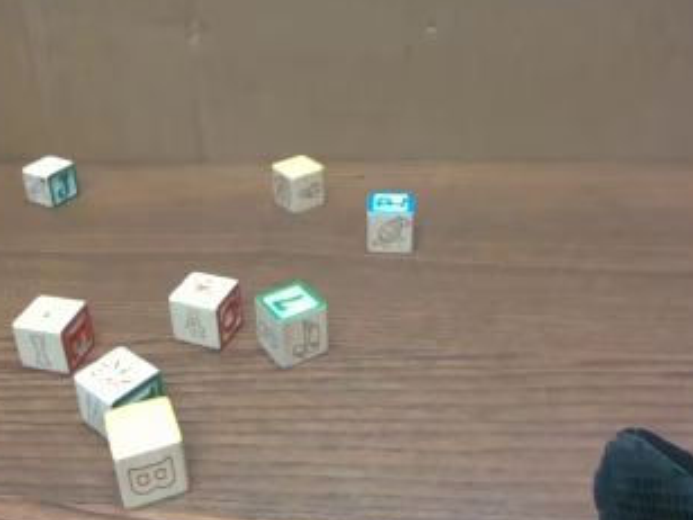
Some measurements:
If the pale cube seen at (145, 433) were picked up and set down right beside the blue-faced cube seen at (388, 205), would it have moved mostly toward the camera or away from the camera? away from the camera
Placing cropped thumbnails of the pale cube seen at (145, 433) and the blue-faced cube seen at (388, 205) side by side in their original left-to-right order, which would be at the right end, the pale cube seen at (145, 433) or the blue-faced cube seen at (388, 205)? the blue-faced cube
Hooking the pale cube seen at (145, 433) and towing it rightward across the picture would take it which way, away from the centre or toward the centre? toward the centre
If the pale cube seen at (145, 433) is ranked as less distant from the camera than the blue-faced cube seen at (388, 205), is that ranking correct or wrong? correct
